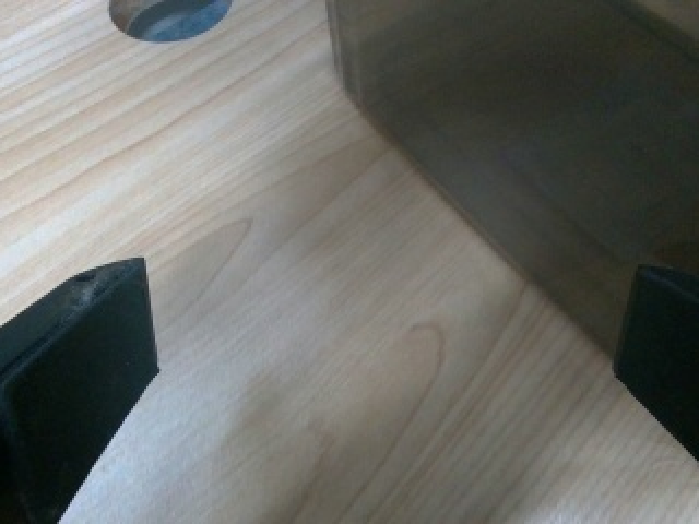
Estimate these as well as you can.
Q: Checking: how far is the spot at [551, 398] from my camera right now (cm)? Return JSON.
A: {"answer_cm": 12.9}
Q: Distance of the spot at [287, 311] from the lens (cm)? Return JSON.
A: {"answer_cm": 13.8}
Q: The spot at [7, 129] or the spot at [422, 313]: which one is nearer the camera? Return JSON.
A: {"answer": "spot at [422, 313]"}
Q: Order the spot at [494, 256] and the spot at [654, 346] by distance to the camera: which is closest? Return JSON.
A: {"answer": "spot at [654, 346]"}
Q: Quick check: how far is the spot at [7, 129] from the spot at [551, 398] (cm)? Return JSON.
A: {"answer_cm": 19.8}
